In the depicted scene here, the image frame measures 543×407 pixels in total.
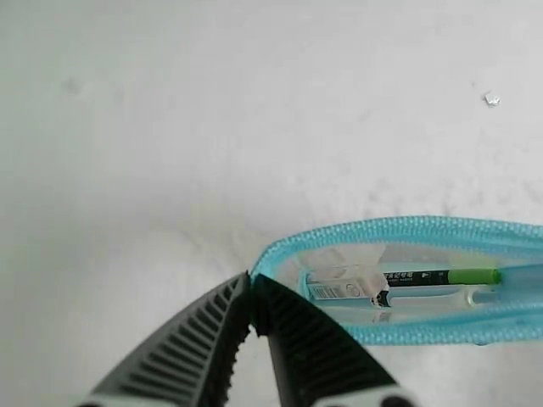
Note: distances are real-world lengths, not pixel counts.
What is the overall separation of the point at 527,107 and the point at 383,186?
0.124 metres

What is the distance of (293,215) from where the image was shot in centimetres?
29.5

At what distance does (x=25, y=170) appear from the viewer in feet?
1.053

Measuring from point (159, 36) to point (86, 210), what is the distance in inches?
6.20

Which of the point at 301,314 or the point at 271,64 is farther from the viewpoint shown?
the point at 271,64

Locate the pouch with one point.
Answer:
(424,233)

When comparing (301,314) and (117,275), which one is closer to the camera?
(301,314)

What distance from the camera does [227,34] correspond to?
320 millimetres

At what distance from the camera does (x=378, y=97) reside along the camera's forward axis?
30.1 centimetres

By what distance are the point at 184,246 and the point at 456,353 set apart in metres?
0.208

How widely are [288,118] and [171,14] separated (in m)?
0.136

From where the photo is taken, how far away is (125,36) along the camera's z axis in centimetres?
32.9

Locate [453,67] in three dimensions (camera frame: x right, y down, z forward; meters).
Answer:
(0.141, -0.103, 0.298)

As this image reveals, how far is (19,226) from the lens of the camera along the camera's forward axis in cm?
31.5

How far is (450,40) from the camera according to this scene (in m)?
0.301

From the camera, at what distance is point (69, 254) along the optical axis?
1.009 ft

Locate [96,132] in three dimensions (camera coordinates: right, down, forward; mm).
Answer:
(-146, -57, 320)
